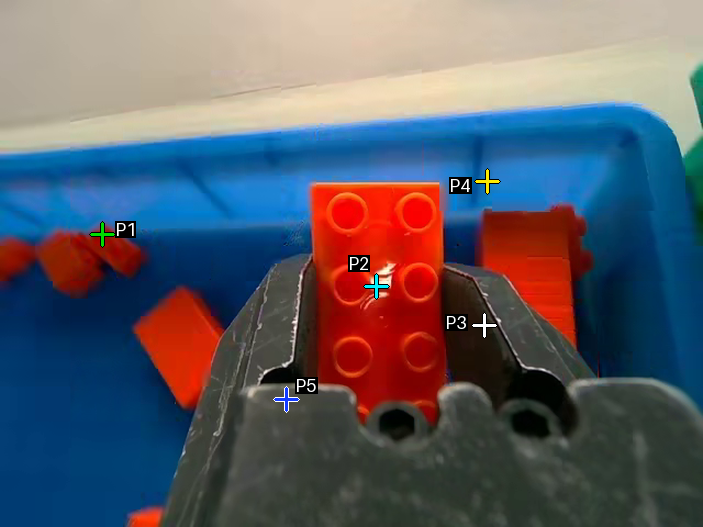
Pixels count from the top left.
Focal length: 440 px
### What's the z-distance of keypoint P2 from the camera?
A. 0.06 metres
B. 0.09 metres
B

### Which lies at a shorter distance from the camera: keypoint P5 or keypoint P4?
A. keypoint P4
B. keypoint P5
B

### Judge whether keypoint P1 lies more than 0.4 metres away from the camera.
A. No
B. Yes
A

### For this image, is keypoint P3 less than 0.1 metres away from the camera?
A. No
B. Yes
B

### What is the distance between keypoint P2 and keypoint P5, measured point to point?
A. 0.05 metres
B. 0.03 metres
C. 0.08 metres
A

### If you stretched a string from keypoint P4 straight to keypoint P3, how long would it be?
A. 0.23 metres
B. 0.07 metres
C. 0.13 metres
C

